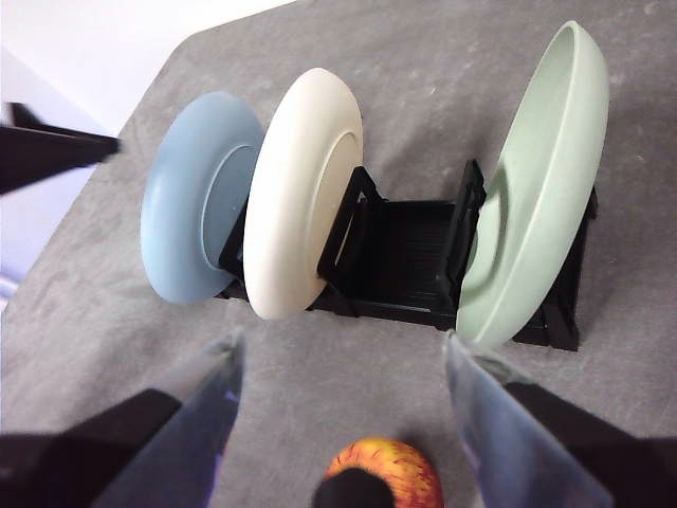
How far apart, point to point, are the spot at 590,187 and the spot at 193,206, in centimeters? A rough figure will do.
29
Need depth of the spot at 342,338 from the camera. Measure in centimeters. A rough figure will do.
42
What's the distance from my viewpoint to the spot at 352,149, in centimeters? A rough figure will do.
38
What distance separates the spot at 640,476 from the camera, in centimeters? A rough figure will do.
6
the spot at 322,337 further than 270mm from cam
yes
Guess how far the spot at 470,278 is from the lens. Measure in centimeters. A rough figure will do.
36
